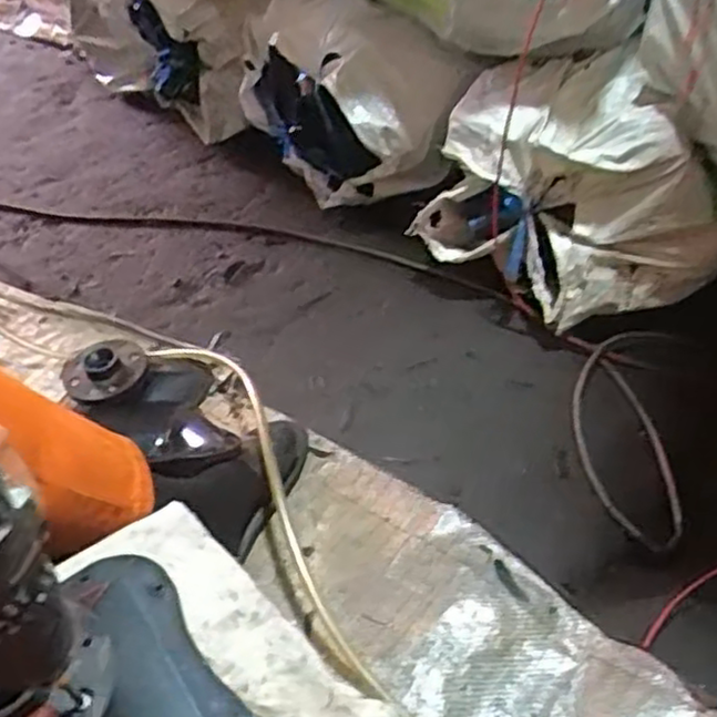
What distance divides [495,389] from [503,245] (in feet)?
0.659

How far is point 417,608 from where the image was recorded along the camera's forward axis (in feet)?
2.386

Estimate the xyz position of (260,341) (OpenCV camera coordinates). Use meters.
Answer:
(-0.131, -0.022, 1.052)

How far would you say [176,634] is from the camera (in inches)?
18.13

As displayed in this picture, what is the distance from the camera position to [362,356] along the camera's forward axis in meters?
1.006

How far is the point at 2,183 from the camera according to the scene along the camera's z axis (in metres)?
1.485

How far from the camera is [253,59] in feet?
4.037

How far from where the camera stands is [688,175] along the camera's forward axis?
2.876 ft

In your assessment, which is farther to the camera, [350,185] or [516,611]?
[350,185]

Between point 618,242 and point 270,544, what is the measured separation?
53.2 centimetres

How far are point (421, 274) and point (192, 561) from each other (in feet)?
2.311

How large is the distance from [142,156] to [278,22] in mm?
452

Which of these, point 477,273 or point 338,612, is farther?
point 477,273

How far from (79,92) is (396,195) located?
954mm

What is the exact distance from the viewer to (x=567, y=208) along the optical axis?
0.926 meters

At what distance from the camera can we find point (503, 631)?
0.713m

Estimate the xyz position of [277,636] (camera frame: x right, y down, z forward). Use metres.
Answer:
(-0.049, 0.168, 0.471)

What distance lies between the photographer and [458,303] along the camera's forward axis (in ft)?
3.525

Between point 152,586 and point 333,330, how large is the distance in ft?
2.057

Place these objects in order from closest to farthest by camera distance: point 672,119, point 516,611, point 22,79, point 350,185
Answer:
point 516,611
point 672,119
point 350,185
point 22,79

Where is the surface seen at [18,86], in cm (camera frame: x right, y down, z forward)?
(-79.2, -63.2, 183.2)

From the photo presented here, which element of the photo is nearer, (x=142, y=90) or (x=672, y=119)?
(x=672, y=119)

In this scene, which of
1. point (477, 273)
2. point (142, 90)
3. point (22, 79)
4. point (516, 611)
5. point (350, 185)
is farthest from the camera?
point (22, 79)
